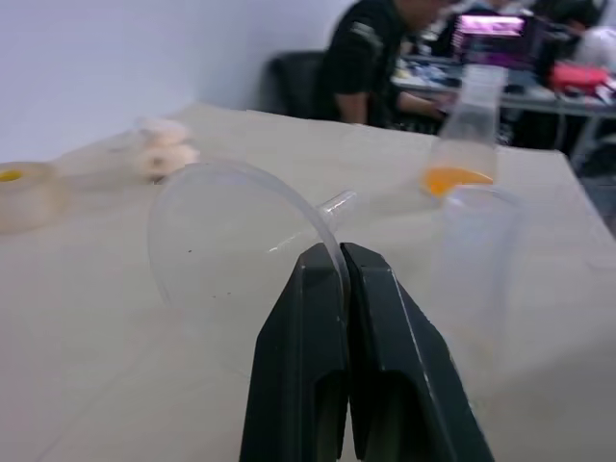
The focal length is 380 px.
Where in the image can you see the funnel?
[241, 241]

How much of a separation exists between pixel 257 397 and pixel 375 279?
0.031m

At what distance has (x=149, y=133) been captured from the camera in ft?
1.724

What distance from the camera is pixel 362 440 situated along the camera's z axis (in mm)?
69

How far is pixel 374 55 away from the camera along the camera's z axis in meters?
0.993

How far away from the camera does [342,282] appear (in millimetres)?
76

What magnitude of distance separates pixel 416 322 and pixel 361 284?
13 mm

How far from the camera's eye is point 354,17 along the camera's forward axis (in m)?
0.975

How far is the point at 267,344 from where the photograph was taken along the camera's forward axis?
0.065 m

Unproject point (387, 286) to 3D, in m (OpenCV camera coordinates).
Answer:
(0.015, 0.010, 0.073)

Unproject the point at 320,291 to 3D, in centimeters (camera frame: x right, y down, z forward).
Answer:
(0.3, 1.1, 7.0)

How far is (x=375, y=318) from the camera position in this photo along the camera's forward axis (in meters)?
0.066

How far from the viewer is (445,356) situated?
63 millimetres
